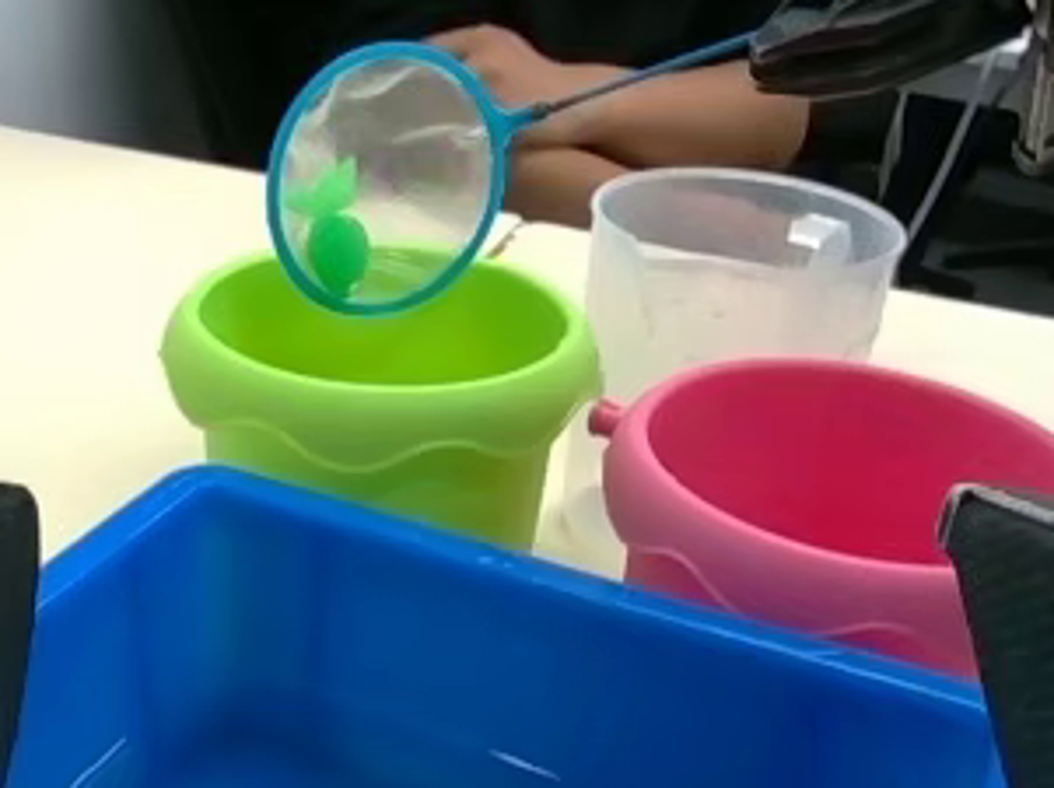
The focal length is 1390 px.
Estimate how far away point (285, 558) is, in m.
0.31
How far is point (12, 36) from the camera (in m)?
0.85
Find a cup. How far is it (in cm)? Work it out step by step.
Position in the image: (432, 408)
Opposite edges: (176, 310), (566, 424)
Span in the image = sqrt((566 - 176)**2 + (424 - 310)**2) = 406 px
Real span ~ 10.7 cm
Distance = focal length * real span / span in the image = 1390 * 10.7 / 406 = 36.6 cm
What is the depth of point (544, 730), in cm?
30.4
